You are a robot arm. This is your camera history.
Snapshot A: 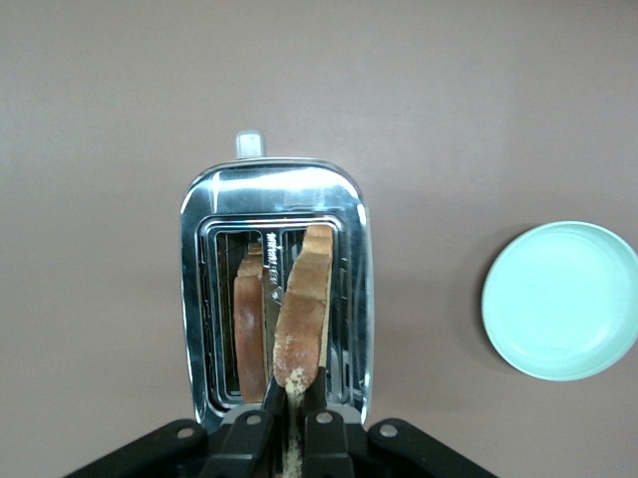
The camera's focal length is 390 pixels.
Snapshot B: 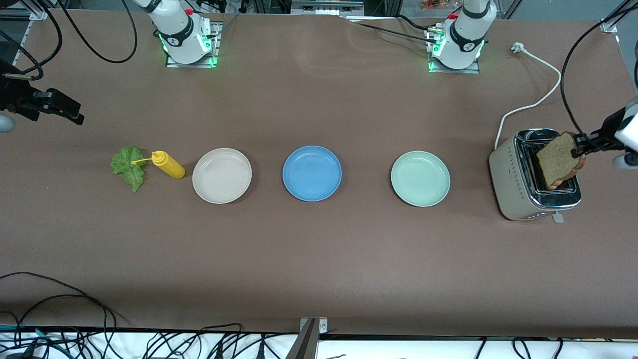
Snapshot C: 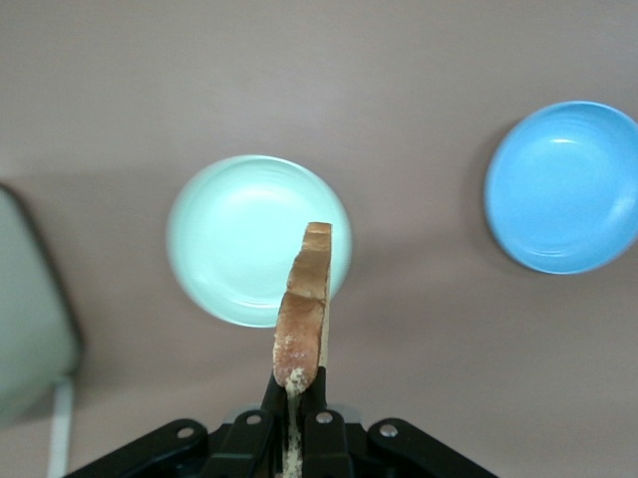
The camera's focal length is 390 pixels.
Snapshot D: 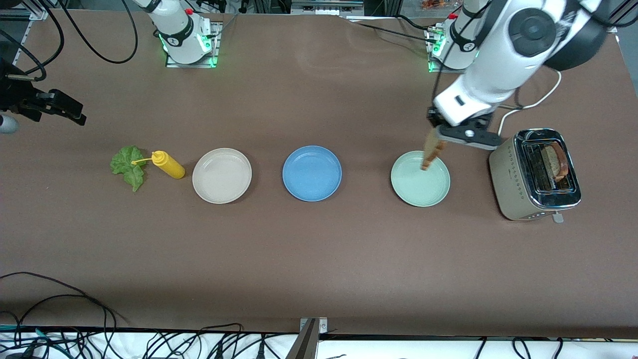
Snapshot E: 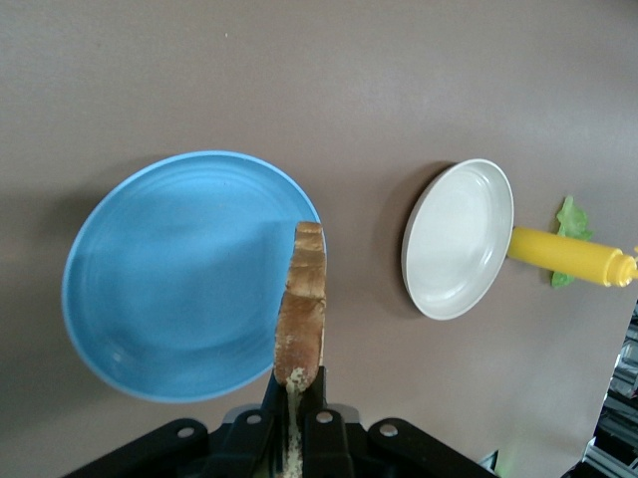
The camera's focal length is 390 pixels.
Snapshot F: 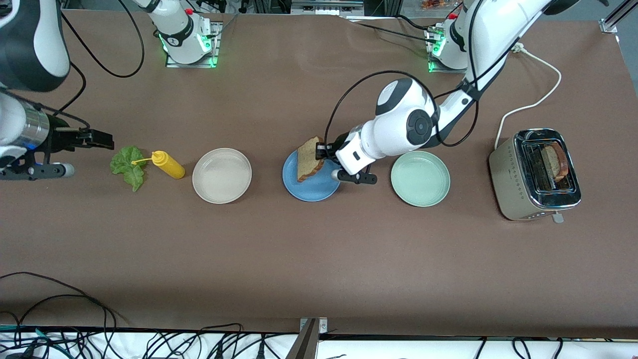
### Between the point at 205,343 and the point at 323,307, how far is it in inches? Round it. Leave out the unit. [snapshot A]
8

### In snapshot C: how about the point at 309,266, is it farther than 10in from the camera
No.

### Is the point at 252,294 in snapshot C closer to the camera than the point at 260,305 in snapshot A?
No.

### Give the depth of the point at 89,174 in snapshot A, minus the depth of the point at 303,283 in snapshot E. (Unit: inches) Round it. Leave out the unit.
13

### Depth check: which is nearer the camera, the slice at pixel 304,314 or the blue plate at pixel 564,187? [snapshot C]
slice

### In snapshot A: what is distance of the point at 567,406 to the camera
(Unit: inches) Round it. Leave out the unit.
20

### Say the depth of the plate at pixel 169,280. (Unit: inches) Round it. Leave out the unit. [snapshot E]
11

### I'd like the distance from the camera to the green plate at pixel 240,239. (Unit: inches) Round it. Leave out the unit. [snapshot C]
18

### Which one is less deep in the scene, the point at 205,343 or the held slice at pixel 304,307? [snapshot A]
held slice at pixel 304,307

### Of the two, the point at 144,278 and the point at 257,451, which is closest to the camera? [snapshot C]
point at 257,451

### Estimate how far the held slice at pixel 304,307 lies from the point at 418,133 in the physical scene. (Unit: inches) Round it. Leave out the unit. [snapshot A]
15

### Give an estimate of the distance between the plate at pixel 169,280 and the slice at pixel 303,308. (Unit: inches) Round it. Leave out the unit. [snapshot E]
7

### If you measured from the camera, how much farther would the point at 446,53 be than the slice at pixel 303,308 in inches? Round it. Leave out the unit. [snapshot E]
10

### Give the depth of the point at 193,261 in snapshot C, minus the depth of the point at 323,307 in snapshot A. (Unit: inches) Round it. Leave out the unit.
13

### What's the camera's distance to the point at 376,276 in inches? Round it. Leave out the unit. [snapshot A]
19

